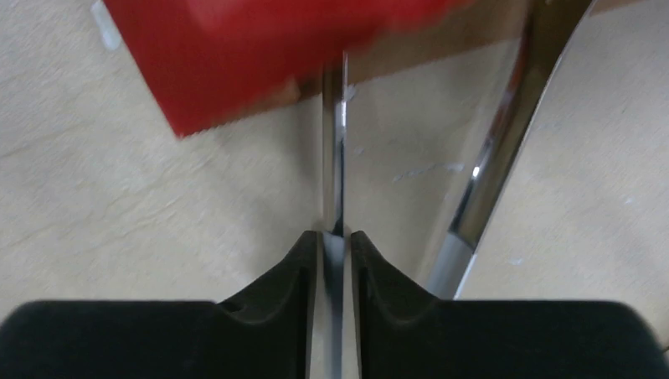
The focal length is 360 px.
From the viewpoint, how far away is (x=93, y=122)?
0.134 metres

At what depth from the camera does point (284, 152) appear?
0.143m

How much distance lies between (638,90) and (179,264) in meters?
0.206

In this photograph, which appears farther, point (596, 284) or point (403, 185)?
point (596, 284)

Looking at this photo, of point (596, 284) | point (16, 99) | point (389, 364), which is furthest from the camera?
point (596, 284)

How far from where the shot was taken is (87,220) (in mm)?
141

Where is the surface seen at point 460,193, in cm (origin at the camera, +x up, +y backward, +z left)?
(-0.2, -15.4, -5.4)

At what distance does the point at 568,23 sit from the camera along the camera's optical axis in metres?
0.142

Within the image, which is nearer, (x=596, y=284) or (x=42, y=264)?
(x=42, y=264)

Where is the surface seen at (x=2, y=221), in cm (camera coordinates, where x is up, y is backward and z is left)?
(-1.2, -13.8, 12.8)

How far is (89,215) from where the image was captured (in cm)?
14.1

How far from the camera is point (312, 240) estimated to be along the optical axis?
0.128 meters

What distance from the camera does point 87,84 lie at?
5.15 inches

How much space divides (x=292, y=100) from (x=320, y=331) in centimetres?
10.1

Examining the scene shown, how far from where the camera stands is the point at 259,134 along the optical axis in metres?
0.141

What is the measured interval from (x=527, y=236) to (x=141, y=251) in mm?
167

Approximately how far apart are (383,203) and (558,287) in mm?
98

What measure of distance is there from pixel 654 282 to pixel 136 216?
0.242 meters

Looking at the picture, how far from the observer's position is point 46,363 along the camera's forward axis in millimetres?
31

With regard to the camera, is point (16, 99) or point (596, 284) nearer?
point (16, 99)

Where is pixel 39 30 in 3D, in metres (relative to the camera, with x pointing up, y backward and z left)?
(0.055, -0.126, 0.102)

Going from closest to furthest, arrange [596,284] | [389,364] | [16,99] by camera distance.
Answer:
[389,364]
[16,99]
[596,284]

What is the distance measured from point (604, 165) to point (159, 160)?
188mm
